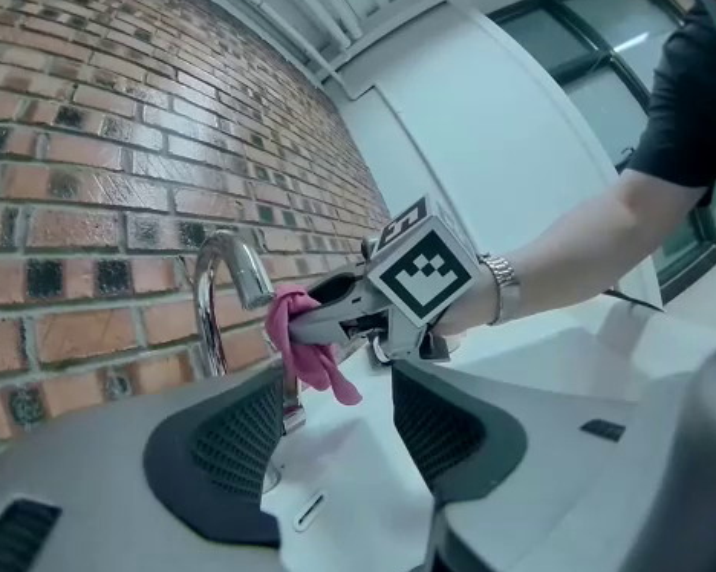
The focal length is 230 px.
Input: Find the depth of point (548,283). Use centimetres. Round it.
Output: 20
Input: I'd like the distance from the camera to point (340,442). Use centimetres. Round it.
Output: 30
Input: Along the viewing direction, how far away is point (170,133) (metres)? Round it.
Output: 0.28
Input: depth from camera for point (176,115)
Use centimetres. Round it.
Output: 29
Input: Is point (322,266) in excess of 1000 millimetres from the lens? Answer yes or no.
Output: No.
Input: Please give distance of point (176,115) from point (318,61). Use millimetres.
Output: 1557
